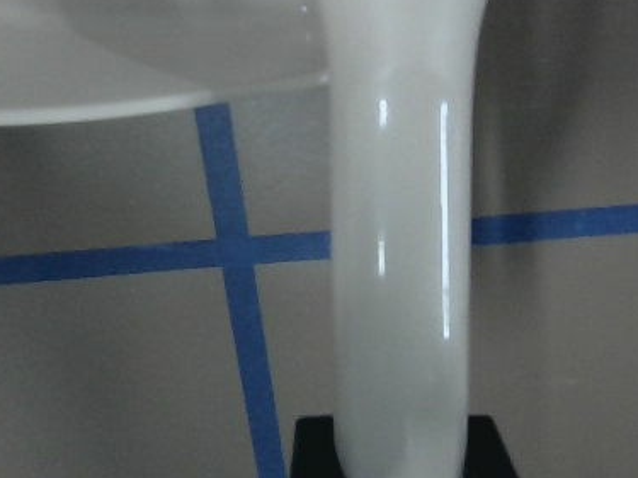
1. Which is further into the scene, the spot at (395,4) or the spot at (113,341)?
That's the spot at (113,341).
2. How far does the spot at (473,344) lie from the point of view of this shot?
Approximately 246 mm.
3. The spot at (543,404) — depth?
I'd say 258 mm.
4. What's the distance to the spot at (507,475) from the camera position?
Maybe 135 mm.
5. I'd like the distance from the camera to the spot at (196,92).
Its depth is about 174 mm.
